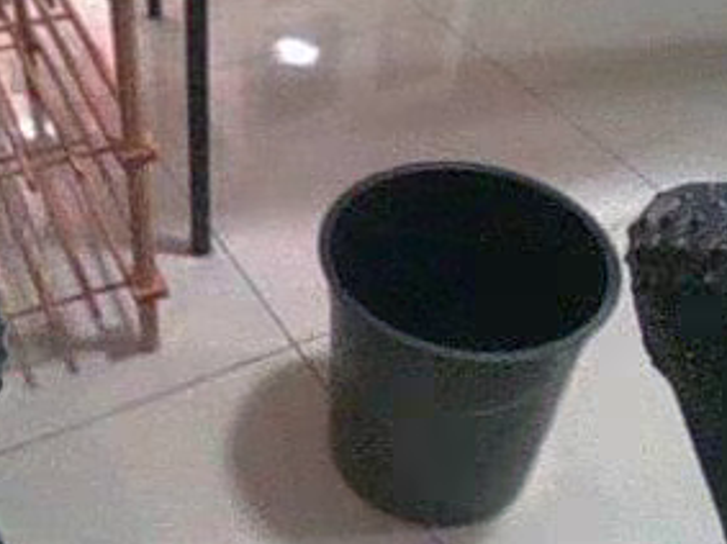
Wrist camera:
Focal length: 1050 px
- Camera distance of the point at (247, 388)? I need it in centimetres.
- 105.2 centimetres
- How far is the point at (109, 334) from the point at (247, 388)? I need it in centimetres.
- 16.3 centimetres
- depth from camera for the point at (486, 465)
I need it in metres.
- 0.903 metres
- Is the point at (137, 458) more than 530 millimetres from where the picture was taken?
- yep
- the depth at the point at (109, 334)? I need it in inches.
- 42.8 inches
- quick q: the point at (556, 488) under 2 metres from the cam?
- yep
